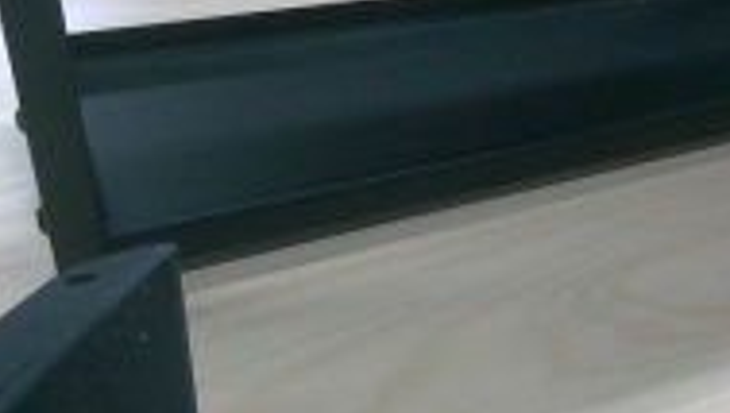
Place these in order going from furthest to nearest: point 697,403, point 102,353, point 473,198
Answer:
point 473,198
point 697,403
point 102,353

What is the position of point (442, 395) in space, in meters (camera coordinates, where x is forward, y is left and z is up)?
(0.201, -0.019, -0.045)

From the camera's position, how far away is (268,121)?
0.985 ft

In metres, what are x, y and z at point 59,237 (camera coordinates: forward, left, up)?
(0.219, 0.073, -0.008)

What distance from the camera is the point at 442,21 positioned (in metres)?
0.380

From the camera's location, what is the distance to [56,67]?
0.654ft

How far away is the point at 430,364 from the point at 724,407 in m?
0.073

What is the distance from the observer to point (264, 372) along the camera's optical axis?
21.0 centimetres

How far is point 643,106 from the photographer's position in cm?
30.9

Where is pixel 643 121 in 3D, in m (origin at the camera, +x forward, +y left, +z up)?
(0.284, -0.098, 0.030)

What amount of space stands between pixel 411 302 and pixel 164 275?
0.144 meters

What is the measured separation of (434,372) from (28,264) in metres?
0.123

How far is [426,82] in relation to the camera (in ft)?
1.070

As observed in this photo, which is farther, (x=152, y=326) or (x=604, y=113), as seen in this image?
(x=604, y=113)

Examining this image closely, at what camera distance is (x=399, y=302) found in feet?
0.757

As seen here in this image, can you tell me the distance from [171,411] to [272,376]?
0.116 metres

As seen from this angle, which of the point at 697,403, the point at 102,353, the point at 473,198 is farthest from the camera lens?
the point at 473,198

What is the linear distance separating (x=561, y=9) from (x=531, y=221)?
0.170m

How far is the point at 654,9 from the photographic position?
395 millimetres

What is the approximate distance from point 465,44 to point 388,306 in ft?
0.540

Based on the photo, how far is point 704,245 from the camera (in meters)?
0.251

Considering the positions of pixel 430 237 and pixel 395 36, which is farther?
pixel 395 36

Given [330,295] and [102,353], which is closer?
[102,353]
